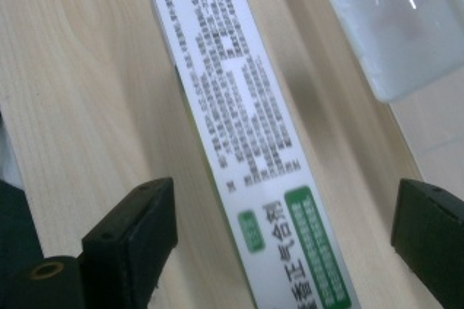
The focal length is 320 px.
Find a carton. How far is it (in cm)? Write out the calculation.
Position in the image: (260, 175)
Endpoints: (215, 183), (304, 153)
Apparent size = √((304 - 215)² + (183 - 153)²) = 94 px
Real size ≈ 2.6 cm
Distance from the camera = focal length × real size / apparent size = 320 × 2.6 / 94 = 8.9 cm
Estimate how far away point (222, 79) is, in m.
0.088
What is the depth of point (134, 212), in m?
0.077
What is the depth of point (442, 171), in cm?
19.9
